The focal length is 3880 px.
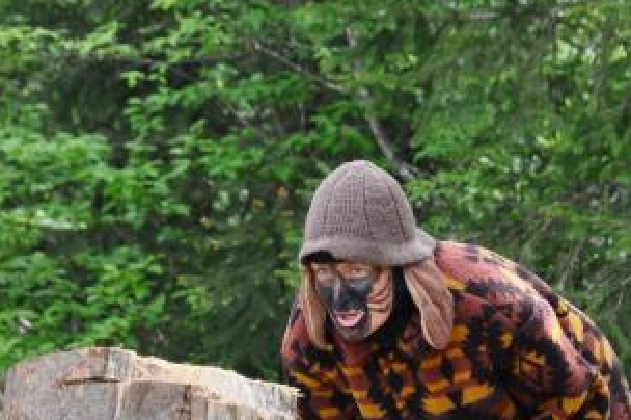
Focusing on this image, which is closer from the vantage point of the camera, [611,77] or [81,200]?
[611,77]

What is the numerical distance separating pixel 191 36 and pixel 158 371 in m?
14.7

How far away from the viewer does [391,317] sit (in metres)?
9.90

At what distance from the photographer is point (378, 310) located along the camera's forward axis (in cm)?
977

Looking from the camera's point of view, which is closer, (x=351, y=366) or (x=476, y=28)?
(x=351, y=366)

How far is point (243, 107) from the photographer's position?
23111 millimetres

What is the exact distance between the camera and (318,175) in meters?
23.1

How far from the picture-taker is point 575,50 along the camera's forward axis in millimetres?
20738

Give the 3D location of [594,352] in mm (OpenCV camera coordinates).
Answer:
(768, 391, 10638)

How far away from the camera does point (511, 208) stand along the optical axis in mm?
20013

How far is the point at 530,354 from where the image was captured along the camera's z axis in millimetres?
10020

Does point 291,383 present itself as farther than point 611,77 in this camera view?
No

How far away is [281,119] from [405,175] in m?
2.42

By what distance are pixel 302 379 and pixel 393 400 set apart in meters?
0.33

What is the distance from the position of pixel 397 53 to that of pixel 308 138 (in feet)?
6.54

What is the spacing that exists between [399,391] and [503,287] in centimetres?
51

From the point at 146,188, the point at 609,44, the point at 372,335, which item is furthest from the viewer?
the point at 146,188

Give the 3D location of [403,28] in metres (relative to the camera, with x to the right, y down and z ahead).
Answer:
(0.47, -0.97, 20.77)

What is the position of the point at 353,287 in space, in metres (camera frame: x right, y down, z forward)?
(0.10, 0.20, 9.72)

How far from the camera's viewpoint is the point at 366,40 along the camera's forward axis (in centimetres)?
2137

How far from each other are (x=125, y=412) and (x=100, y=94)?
55.9 feet

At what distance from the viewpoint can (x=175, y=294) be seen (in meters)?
22.2

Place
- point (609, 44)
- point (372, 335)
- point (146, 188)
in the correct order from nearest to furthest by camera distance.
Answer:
point (372, 335) → point (609, 44) → point (146, 188)
